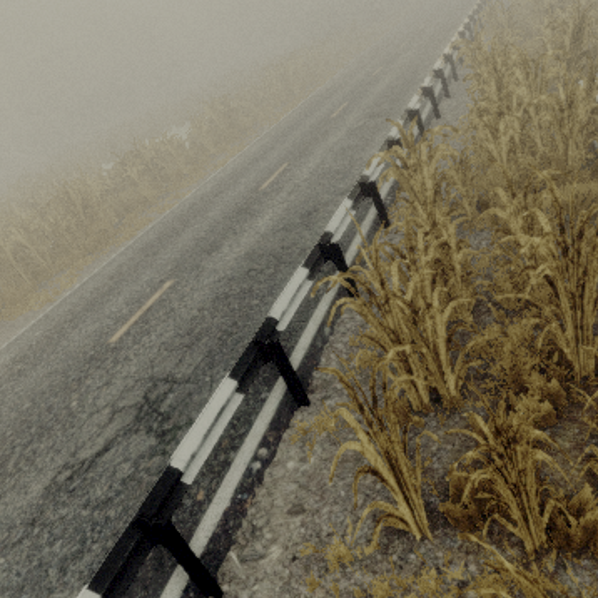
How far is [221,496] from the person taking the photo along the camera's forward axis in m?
5.11

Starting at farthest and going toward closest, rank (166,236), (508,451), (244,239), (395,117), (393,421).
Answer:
(395,117), (166,236), (244,239), (393,421), (508,451)

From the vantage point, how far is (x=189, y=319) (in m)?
8.34

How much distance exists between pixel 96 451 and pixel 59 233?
1078 centimetres

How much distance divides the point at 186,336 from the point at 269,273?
1.69 m

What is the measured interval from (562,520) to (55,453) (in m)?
5.56

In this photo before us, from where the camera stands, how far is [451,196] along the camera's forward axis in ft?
22.8

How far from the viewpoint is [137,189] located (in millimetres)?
18332

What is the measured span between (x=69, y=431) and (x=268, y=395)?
2.68 meters

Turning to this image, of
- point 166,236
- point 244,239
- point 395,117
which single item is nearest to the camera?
point 244,239

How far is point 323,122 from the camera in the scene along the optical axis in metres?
17.2

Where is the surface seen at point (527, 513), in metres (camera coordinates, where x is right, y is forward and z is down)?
(1.49, 3.51, 1.38)

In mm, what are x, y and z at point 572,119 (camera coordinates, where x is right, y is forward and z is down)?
(3817, 6990, -2513)

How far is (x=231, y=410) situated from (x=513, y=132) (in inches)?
216

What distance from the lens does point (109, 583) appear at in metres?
3.87

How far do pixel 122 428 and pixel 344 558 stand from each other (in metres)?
3.43

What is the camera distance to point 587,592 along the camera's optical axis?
10.8 feet

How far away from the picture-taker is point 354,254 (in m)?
8.23

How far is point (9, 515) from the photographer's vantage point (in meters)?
6.04

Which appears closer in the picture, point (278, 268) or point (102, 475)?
point (102, 475)

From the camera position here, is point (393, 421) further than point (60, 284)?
No

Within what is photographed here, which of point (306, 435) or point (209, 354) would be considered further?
point (209, 354)
